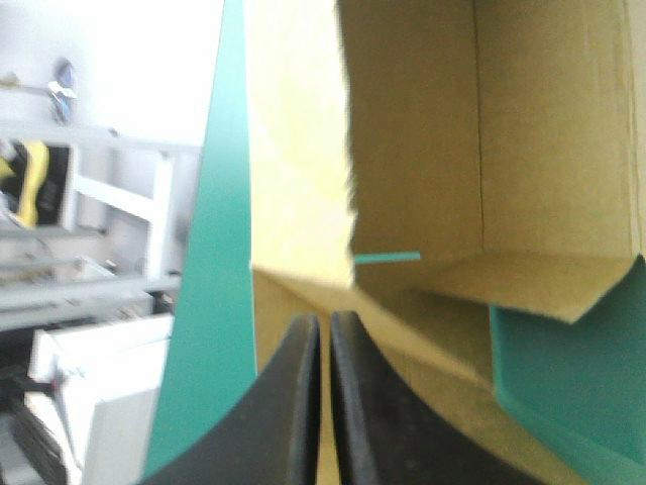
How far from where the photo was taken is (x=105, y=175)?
2.680 meters

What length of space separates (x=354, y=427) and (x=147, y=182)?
2406mm

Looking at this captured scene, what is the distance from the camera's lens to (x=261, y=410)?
0.251 feet

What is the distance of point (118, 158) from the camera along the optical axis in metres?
2.576

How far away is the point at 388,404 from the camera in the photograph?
0.077 metres

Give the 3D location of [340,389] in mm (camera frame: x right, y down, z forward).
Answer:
(4, 31, 91)

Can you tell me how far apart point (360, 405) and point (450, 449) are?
0.054ft

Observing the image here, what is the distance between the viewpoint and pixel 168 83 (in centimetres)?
197.1

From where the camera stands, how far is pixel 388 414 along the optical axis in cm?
7.4

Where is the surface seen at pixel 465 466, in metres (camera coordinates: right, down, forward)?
(0.018, 0.030, 0.060)

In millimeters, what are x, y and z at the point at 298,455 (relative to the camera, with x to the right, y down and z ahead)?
(-3, 31, 66)

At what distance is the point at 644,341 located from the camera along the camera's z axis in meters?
0.224

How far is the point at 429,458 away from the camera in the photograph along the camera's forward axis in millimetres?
63

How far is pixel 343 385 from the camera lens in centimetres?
8.6
